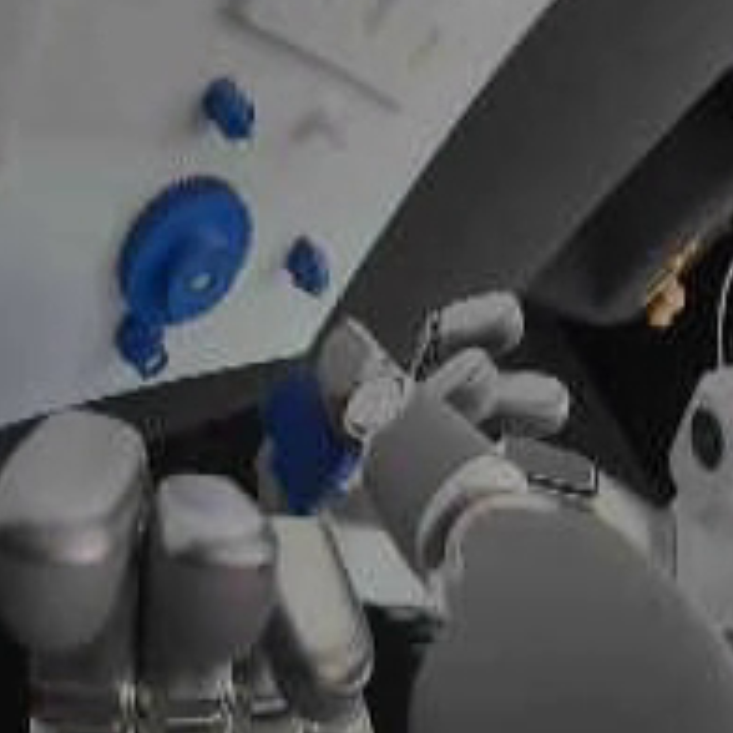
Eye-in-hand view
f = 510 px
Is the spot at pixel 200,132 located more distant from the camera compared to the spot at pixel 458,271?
no
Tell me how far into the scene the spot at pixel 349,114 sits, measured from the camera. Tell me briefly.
Approximately 23.4 cm.
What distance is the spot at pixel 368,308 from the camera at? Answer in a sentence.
That's 41.2 cm.
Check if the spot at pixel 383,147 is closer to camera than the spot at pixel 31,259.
no
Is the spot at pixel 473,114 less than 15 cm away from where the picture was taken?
no
